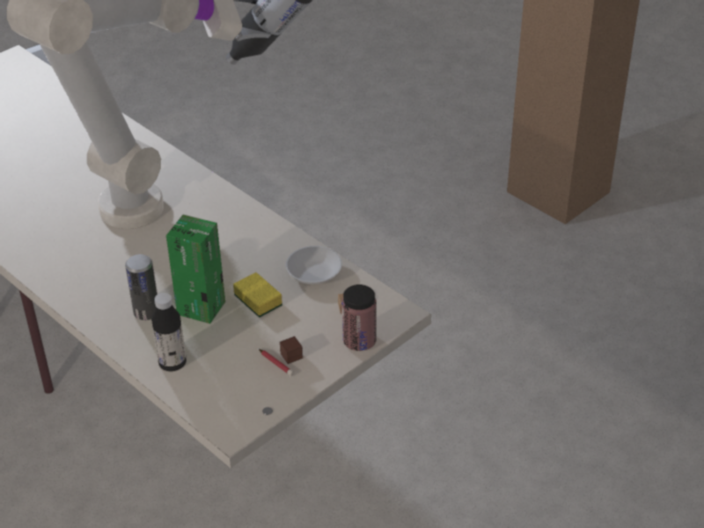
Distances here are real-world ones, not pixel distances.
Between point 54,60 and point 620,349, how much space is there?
2037 millimetres

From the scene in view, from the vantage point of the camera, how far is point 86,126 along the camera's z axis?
251.1cm

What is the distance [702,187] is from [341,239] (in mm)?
1283

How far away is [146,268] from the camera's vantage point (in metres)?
2.38

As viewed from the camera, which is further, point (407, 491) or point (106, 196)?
point (407, 491)

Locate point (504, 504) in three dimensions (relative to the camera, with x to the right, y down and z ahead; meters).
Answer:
(0.404, 0.636, 3.284)

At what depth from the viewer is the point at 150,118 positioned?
4.68 meters

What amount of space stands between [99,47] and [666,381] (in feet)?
8.94

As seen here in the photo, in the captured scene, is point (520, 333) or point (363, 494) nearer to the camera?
point (363, 494)

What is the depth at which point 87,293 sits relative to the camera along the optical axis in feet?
8.29

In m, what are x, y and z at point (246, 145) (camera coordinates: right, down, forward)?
(-0.385, -0.433, 4.542)

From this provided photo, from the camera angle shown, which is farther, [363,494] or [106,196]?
[363,494]

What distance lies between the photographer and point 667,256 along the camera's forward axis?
4.04 meters

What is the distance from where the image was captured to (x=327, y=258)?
8.482ft

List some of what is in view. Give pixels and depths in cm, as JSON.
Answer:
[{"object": "can", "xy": [142, 286], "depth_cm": 240.1}, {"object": "box", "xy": [196, 267], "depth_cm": 236.6}]

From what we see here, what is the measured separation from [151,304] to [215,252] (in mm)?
173

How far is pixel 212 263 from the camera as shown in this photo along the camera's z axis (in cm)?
239.3

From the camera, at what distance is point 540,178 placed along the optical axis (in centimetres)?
414.7
